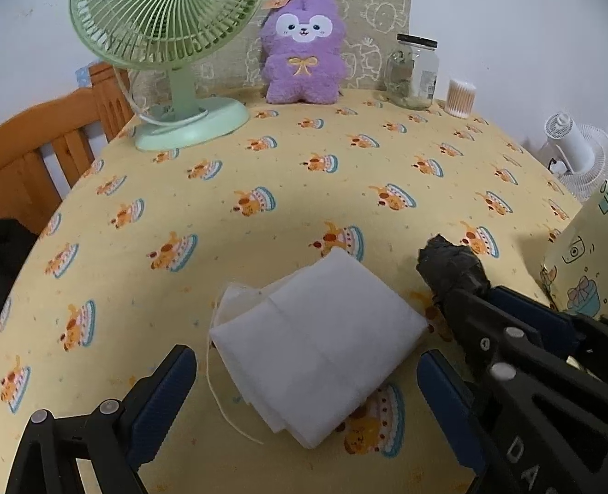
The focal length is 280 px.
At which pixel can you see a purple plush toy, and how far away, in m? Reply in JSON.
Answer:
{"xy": [301, 48], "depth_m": 0.367}

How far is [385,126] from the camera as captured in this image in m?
0.36

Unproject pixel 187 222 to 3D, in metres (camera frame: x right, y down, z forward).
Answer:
(-0.092, -0.020, 0.211)

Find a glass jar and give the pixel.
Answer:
(411,70)

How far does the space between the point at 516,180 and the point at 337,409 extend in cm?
35.4

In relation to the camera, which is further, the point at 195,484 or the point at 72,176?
the point at 72,176

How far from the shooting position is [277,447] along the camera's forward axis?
0.10 metres

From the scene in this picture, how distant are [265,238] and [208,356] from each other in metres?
0.09

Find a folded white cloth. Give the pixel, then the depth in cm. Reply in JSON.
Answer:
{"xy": [319, 344], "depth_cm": 11.1}

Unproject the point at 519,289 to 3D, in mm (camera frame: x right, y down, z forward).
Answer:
(158, 28, 164)

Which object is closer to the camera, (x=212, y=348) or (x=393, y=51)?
(x=212, y=348)

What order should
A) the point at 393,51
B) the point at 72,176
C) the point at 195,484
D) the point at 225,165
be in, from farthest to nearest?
the point at 72,176 > the point at 393,51 > the point at 225,165 > the point at 195,484

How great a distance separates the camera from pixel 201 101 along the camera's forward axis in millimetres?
393

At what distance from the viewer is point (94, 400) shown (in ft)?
0.35

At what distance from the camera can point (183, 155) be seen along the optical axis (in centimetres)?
29.8

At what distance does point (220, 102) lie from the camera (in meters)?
0.38

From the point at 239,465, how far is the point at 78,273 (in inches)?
7.28

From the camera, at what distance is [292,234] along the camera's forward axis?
7.85 inches

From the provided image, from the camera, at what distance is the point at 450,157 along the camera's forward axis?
30.6cm

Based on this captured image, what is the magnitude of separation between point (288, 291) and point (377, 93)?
1.719 feet

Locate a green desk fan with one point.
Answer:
(171, 34)
